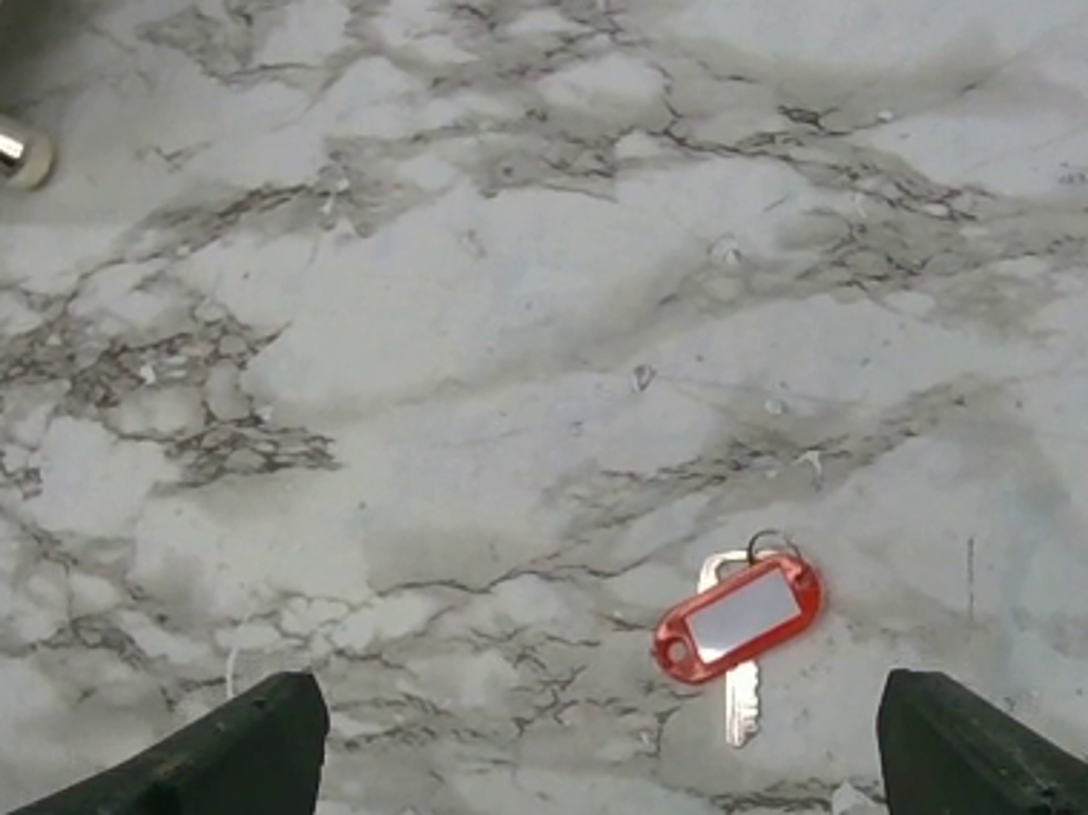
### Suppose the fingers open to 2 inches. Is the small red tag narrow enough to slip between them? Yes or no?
Yes

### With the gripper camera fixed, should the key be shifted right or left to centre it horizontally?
left

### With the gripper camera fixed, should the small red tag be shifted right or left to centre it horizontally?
left

